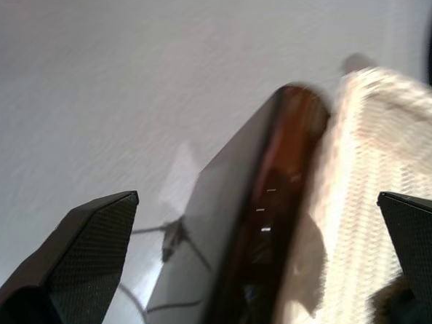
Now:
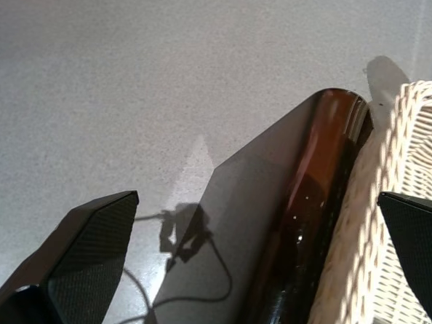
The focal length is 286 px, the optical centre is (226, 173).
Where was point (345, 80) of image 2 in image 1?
[322, 79]
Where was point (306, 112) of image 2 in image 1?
[270, 110]
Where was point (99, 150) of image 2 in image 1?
[85, 161]
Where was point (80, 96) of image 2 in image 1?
[63, 110]
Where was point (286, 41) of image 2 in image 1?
[264, 44]
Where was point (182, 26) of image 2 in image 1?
[161, 36]
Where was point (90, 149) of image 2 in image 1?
[76, 161]
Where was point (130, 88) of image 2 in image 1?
[113, 99]
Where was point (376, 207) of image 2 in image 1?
[329, 190]
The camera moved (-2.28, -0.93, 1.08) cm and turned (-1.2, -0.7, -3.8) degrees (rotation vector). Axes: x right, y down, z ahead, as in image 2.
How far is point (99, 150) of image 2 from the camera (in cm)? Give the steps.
Match in image 1: (85, 161)
Lens distortion: small
Without the rotation = (85, 161) rotated by (1.2, 0.7, 3.8) degrees = (90, 146)
Shift in x = 90 - 99 = -9 px, too small to triangulate
Depth ≈ 56.9 cm
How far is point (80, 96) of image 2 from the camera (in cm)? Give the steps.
Match in image 1: (63, 110)
Lens distortion: small
Without the rotation = (63, 110) rotated by (1.2, 0.7, 3.8) degrees = (71, 94)
Shift in x = 71 - 80 = -9 px, too small to triangulate
Depth ≈ 59.2 cm
